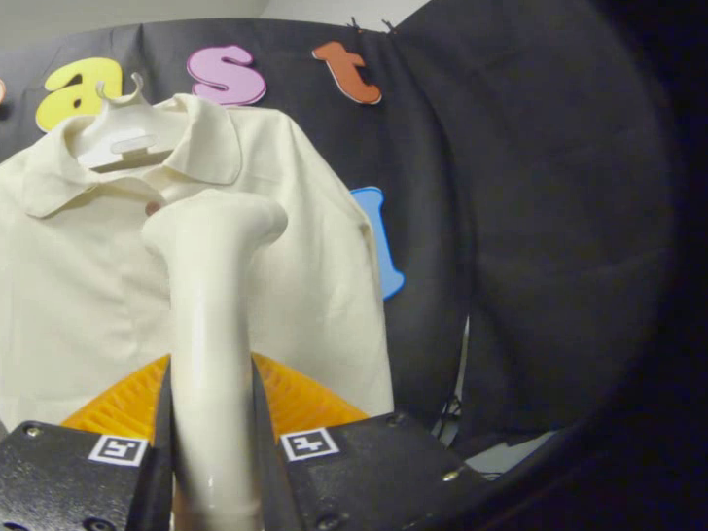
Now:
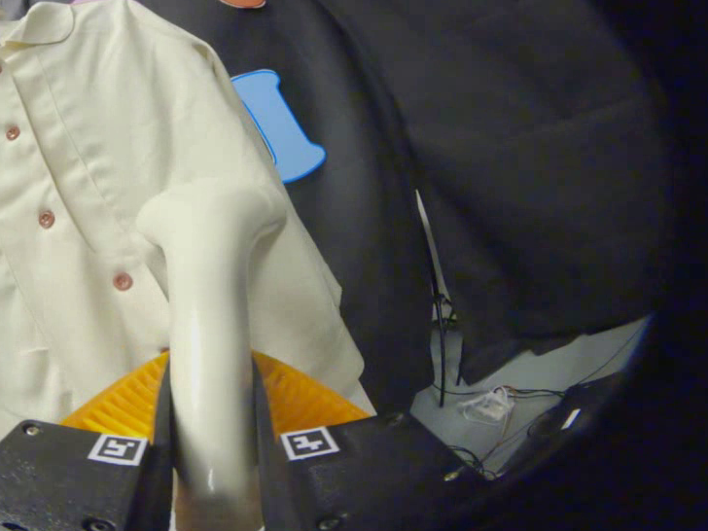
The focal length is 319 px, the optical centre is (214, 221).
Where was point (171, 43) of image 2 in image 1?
[342, 217]
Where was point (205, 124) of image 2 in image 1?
[359, 326]
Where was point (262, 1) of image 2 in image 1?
[378, 95]
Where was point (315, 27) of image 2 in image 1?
[423, 135]
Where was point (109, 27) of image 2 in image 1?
[278, 172]
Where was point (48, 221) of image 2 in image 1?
hidden
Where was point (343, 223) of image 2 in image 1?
[401, 341]
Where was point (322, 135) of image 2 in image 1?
[406, 257]
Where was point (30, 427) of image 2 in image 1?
on the gripper
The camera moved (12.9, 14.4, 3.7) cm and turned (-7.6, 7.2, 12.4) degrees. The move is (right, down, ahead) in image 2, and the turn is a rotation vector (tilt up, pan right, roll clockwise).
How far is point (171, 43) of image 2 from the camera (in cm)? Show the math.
In image 1: (342, 217)
Lens distortion: too large to triangulate
Depth by eye ≈ 28.2 cm
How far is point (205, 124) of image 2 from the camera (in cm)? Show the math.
In image 1: (359, 326)
Lens distortion: too large to triangulate
Depth by eye ≈ 26.0 cm
